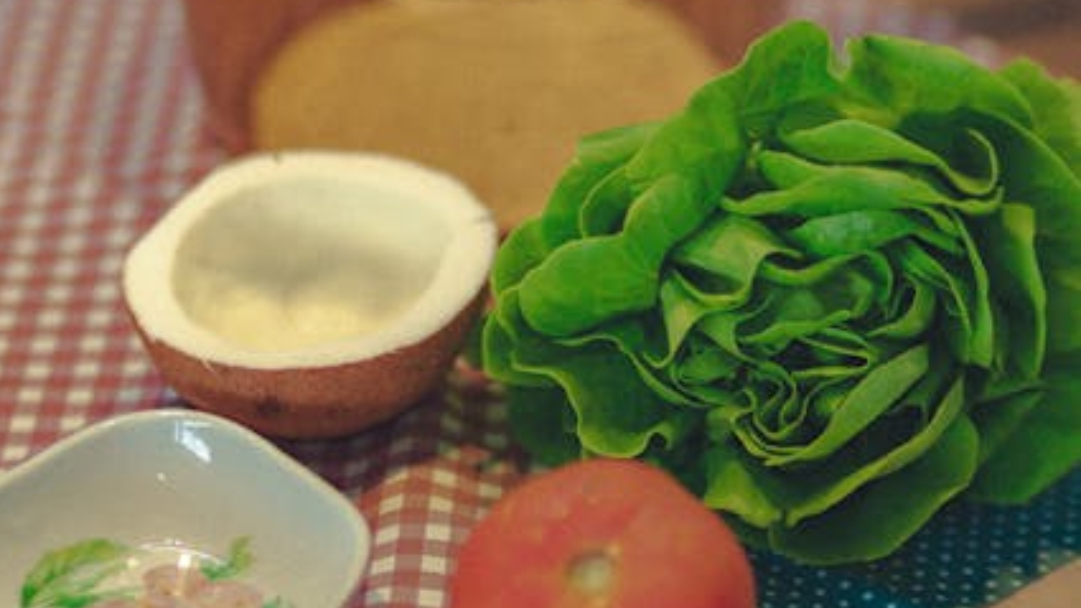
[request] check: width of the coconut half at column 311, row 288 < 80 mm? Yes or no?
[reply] no
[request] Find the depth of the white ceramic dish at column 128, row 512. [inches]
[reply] 31.5 in or so.
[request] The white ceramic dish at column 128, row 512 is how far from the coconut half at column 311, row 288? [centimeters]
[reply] roughly 10.1 cm
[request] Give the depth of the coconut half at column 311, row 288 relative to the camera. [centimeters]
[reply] 87.3 cm from the camera.
